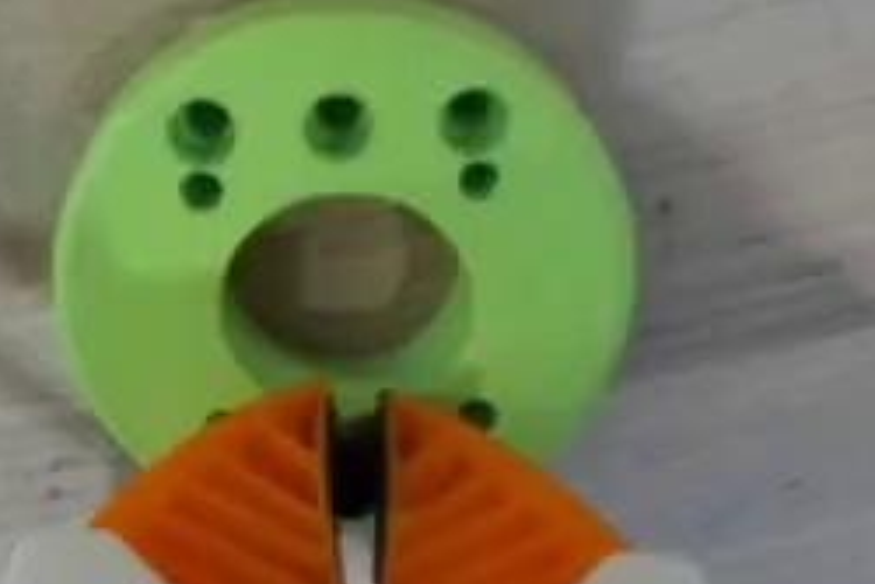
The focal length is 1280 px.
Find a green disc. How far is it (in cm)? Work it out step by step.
Pixel: (337, 92)
Edges: (60, 227), (631, 221)
Apparent size = √((631 - 60)² + (227 - 221)²) = 571 px
True size ≈ 8.4 cm
Depth = focal length × true size / apparent size = 1280 × 8.4 / 571 = 18.8 cm
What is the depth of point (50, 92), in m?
0.20
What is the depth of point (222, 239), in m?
0.19
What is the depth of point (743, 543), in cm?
24.2
